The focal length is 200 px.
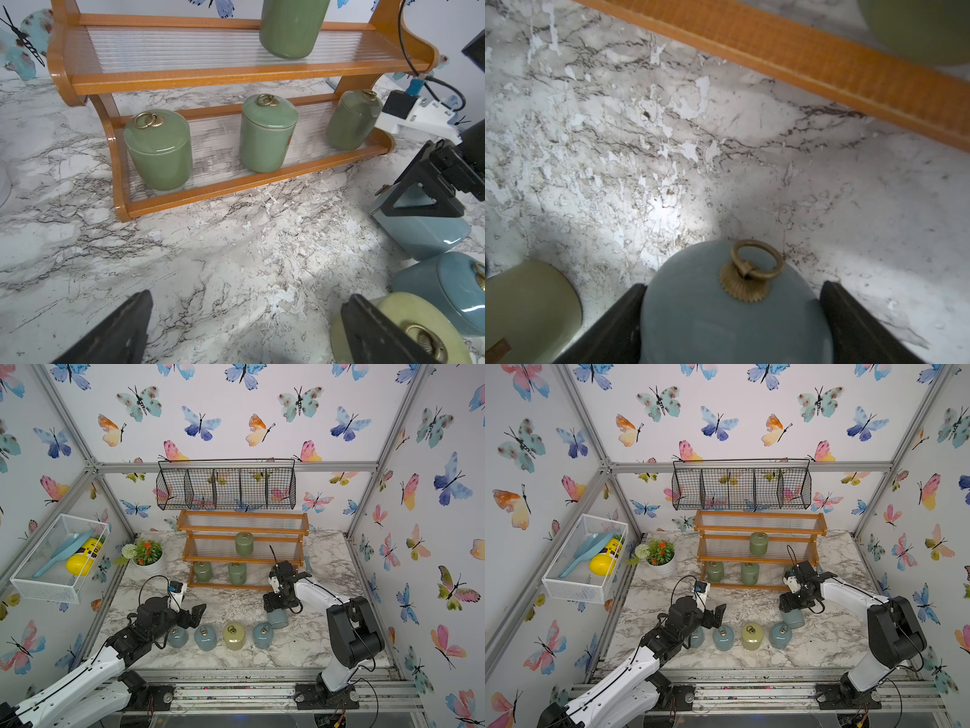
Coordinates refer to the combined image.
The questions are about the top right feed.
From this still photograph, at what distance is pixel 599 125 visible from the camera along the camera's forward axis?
136 millimetres

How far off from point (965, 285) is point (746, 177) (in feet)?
0.421

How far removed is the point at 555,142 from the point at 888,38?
0.197 m

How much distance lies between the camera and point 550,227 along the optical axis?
16.7 centimetres

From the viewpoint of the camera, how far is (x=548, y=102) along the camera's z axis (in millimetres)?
141

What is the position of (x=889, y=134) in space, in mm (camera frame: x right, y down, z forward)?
(80, -22, 100)

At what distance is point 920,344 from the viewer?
0.119 metres

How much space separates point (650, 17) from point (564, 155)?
113mm

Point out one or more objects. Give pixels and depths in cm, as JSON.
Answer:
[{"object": "tilted blue canister", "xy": [730, 317], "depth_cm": 6.3}]

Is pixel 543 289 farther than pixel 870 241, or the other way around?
pixel 543 289

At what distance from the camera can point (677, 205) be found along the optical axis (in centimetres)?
13.6

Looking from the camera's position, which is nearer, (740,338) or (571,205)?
(740,338)

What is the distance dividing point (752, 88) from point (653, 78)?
5.9 cm

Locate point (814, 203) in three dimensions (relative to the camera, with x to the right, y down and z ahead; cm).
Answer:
(5.0, 1.2, 11.5)

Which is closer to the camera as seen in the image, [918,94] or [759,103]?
[918,94]

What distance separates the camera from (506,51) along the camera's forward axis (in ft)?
0.458

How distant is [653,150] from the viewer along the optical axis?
0.429 ft

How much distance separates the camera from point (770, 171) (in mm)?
117
